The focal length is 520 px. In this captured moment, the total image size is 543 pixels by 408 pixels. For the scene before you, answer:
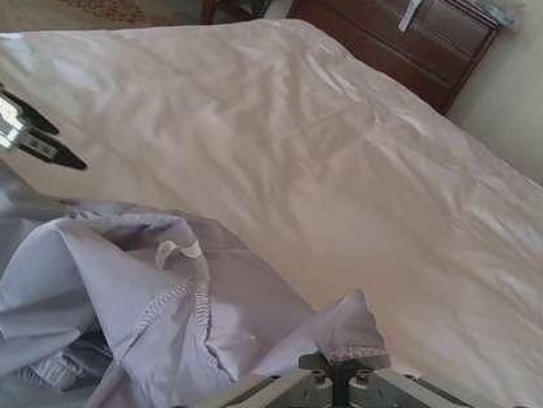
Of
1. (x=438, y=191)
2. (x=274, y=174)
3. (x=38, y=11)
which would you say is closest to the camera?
(x=274, y=174)

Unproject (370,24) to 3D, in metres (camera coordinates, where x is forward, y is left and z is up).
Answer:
(3.113, -0.589, 1.065)

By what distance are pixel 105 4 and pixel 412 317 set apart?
2.89 m

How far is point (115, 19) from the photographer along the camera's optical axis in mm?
2914

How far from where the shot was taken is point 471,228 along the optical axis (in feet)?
3.42

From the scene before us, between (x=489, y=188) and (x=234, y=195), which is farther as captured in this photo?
(x=489, y=188)

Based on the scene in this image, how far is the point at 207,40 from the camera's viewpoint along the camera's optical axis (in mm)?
1239

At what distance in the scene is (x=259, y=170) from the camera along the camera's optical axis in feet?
2.73

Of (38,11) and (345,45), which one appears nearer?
(38,11)

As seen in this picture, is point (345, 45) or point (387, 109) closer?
point (387, 109)

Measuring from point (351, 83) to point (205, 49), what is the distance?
49.0cm

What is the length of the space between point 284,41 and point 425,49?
1.79 metres

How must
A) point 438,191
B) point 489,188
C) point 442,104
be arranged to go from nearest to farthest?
point 438,191, point 489,188, point 442,104

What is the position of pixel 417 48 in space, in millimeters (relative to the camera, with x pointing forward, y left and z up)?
(3030, -855, 909)

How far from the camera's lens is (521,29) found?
3195 millimetres

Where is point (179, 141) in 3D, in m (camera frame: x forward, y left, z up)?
(0.801, 0.138, 0.093)

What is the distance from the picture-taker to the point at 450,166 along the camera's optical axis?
4.246ft

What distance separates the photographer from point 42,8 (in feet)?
8.59

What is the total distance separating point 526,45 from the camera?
3.21 metres

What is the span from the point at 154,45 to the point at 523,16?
2.90m

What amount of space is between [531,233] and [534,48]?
8.205ft

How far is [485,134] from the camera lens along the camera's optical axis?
346.6cm

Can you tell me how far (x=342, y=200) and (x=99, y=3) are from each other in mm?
2617
